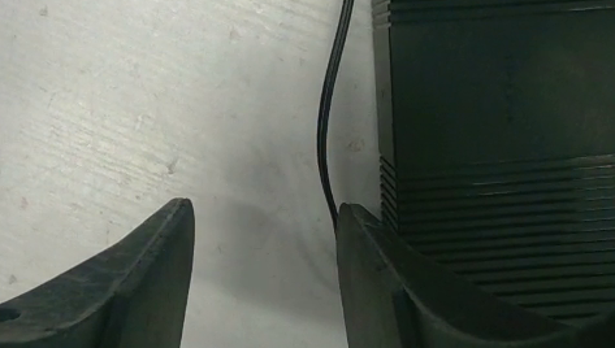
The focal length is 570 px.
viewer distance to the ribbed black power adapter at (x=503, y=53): 0.149 m
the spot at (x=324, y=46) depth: 0.173 m
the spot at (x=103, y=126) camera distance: 0.175 m
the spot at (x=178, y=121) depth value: 0.176 m
